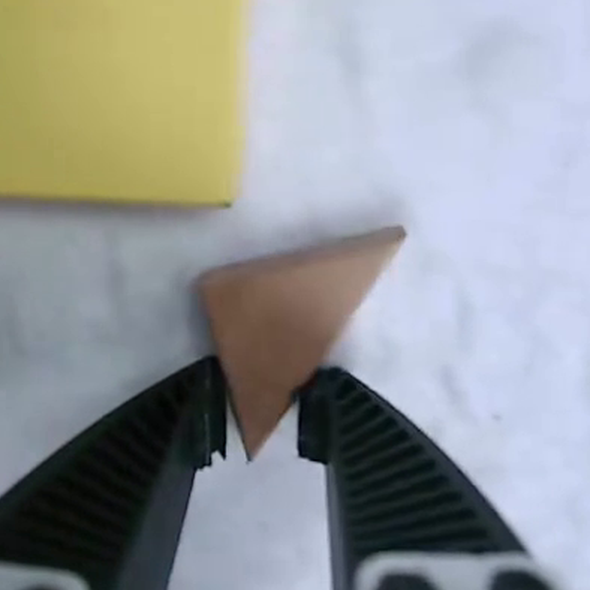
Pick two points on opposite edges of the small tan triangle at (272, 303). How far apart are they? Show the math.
Physical span ≈ 2.2 cm
Edges: (220, 266), (331, 345)
Span in the image = sqrt((331 - 220)^2 + (345 - 266)^2) = 136 px
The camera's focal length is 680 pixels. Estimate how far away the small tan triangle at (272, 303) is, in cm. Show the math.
Depth = focal length * physical span / span in the image = 680 * 2.2 / 136 = 11.0 cm
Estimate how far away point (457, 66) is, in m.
0.10
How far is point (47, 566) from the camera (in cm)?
8.0
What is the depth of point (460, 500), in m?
0.09
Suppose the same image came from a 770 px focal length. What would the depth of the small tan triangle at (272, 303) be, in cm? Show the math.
Depth = focal length * physical span / span in the image = 770 * 2.2 / 136 = 12.5 cm
